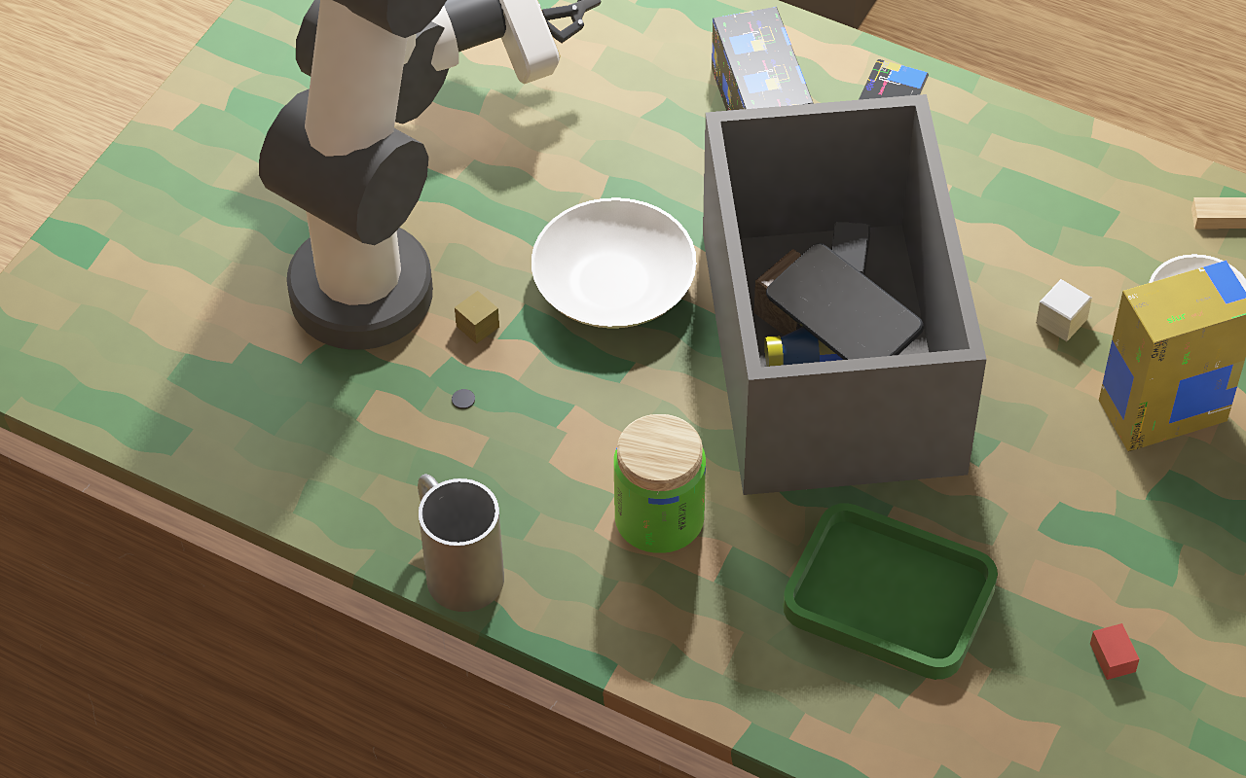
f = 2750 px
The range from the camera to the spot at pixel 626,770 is 6.3 feet.
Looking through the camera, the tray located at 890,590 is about 7.7 feet away.
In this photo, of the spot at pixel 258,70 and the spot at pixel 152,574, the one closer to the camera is the spot at pixel 152,574.
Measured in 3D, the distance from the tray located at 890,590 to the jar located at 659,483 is 0.7 feet.
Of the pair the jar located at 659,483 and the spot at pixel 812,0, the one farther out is the spot at pixel 812,0.
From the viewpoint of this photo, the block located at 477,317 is 8.2 feet away.
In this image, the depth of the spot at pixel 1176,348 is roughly 7.6 feet.
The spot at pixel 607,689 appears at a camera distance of 7.5 feet.
